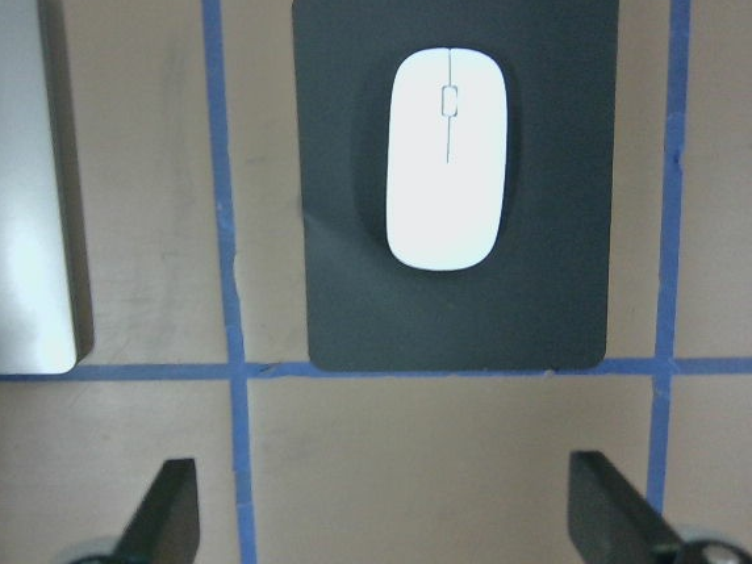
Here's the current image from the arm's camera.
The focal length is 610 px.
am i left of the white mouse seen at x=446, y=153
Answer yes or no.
yes
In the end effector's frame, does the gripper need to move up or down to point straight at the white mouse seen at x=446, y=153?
up
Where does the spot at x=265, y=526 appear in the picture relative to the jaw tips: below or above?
below
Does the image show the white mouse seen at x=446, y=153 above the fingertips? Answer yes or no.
yes
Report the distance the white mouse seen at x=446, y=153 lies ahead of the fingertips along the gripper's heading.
~15.3cm
